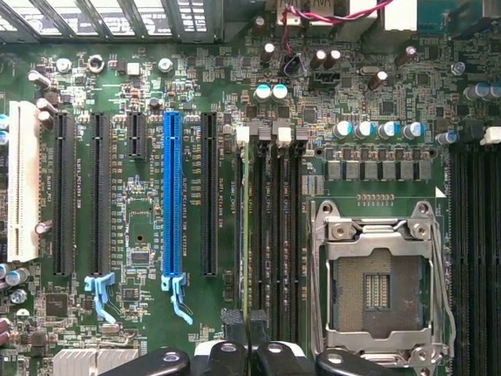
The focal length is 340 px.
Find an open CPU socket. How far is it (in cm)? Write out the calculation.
Pixel: (376, 281)
Edges: (311, 289), (445, 291)
Size in pixels = √((445 − 311)² + (291 − 289)²) = 134 px
Physical size ≈ 7.7 cm
Depth = focal length × physical size / size in pixels = 340 × 7.7 / 134 = 19.5 cm
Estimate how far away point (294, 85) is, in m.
0.20
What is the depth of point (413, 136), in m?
0.19
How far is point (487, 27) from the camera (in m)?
0.19
